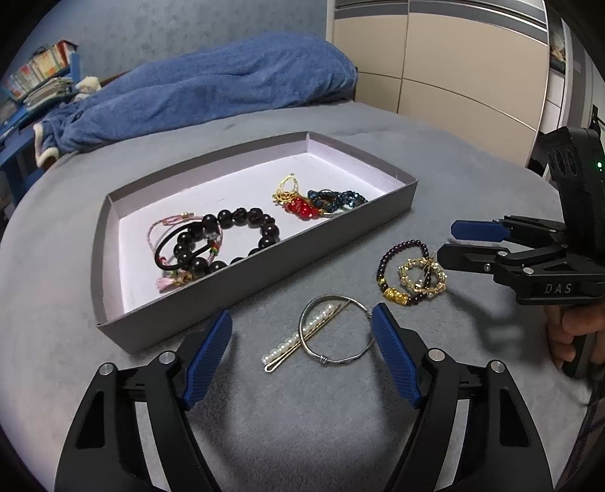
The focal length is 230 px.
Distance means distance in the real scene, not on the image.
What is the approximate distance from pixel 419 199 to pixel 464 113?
1.161 metres

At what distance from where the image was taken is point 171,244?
18.2 cm

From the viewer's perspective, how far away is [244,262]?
4.85 inches

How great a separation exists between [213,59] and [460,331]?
1.172 meters

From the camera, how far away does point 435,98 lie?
0.969 m

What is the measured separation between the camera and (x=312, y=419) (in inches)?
3.70

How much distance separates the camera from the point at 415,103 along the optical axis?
43.59 inches

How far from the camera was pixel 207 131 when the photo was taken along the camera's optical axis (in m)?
0.481

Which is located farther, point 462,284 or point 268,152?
point 268,152

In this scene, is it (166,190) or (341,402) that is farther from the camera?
(166,190)

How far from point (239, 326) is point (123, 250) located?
0.478ft

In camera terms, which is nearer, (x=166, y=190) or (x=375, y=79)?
(x=166, y=190)

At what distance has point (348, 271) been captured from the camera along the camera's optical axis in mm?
169

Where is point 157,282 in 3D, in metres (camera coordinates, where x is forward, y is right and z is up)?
(0.142, -0.104, -0.023)

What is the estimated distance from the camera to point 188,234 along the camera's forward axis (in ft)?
0.574

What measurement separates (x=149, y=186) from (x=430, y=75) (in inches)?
58.23

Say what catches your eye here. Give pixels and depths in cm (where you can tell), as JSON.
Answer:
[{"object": "dark bead bracelet", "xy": [397, 257]}, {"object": "grey tray", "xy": [261, 282], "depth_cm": 14.5}, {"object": "cream wardrobe", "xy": [453, 68]}, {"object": "blue blanket", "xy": [212, 90], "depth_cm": 66.0}, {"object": "black bead bracelet", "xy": [242, 217]}, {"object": "silver ring", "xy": [335, 329]}]

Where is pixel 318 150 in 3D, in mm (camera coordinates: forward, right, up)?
(319, 23, 147)
